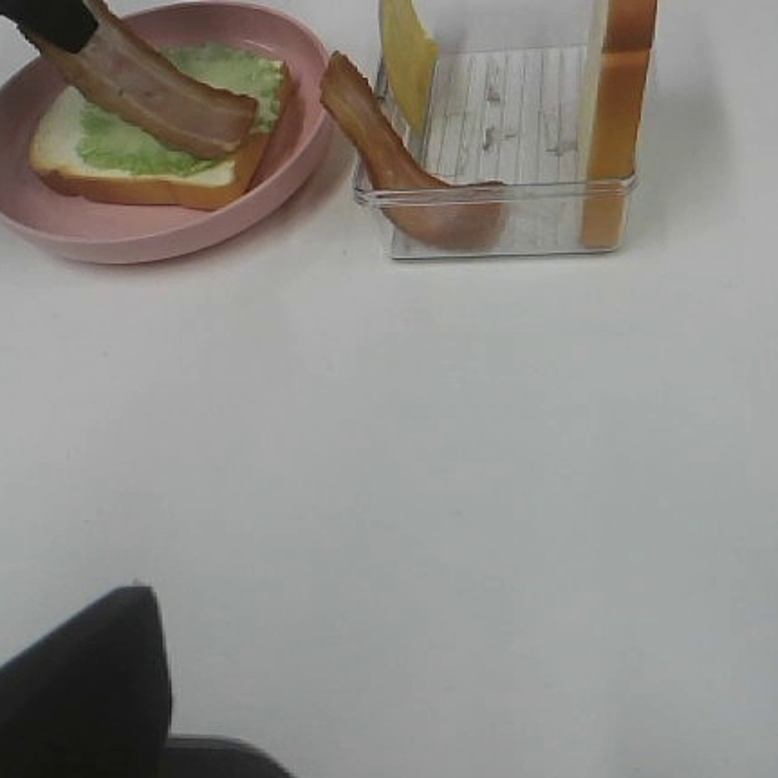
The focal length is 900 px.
How far do you have to raise or lower the gripper, in its own frame, to point straight at the bacon at (118,71), in m? Tell me briefly.
=> Around 0.064 m up, I think.
Hey, is the plate at (82,230) within 1 m of your fingertips right now? Answer yes or no.
=> yes
Tell me which way, left or right, the TCP should go for the bacon at (118,71). Tell me briefly.
=> From what I can see, left.
The bread slice at (215,185) — how far ahead of the fingertips along the approach axis, in m? Tell me briefly.
=> Around 0.378 m forward.
The bread slice at (215,185) is on the left or the right of the end effector? Answer in a sentence.
=> Pretty sure it's left.
How far past the fingertips, in the pointing direction, is the bacon at (118,71), in m? Answer in a sentence.
=> That'd be 0.375 m.
Using the camera on my hand, how far up or down is the bread slice at (215,185) from where I point, in m? Tell me briefly.
=> Estimate: 0.009 m up.
